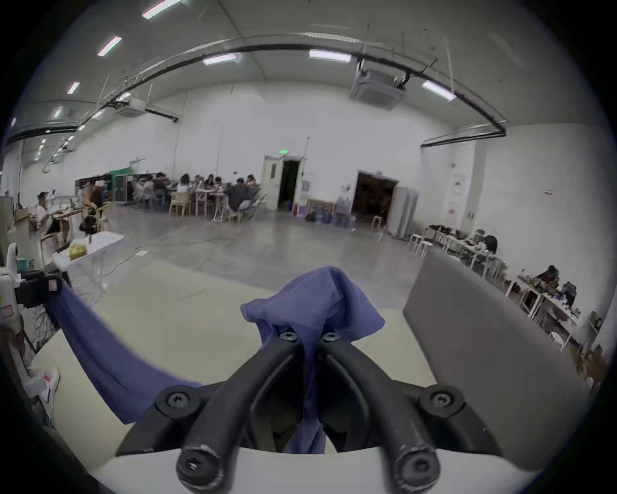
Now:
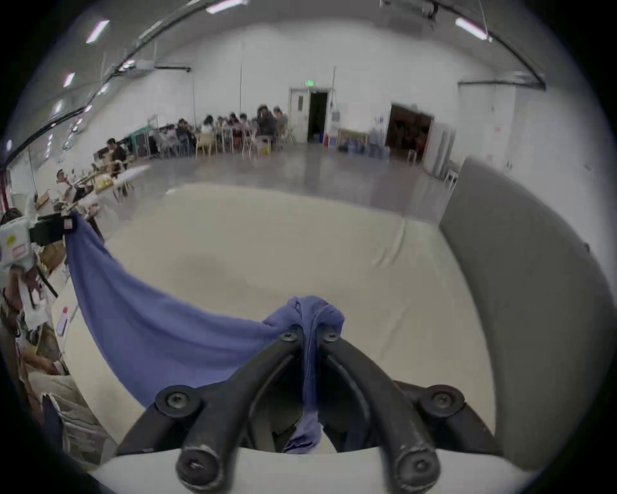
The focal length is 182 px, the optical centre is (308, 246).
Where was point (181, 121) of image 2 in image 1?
[160, 174]
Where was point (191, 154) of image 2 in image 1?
[165, 211]
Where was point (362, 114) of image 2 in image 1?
[330, 184]
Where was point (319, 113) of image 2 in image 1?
[290, 180]
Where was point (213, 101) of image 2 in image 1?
[193, 155]
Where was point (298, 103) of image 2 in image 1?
[271, 170]
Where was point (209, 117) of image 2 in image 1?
[186, 176]
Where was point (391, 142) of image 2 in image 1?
[356, 209]
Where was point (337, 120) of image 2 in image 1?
[307, 190]
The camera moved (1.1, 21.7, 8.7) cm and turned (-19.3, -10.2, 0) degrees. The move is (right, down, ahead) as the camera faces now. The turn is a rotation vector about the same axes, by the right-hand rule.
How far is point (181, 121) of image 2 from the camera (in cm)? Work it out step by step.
In image 1: (160, 174)
Lens distortion: too large to triangulate
Estimated depth ≈ 363.0 cm
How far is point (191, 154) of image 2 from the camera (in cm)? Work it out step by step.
In image 1: (165, 211)
Lens distortion: too large to triangulate
Estimated depth ≈ 459.4 cm
